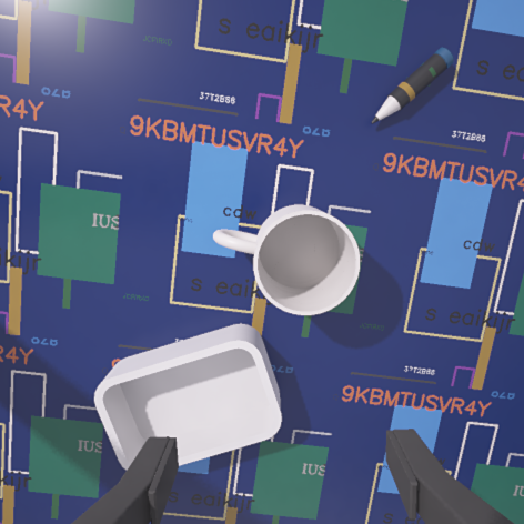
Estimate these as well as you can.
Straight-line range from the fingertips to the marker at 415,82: 33.9 centimeters.
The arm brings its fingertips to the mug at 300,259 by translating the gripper 2.3 centimeters to the right, 0.5 centimeters up and 28.4 centimeters forward.
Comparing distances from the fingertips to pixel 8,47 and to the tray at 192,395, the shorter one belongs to the tray at 192,395.
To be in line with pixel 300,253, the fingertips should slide 2.3 centimeters to the right.
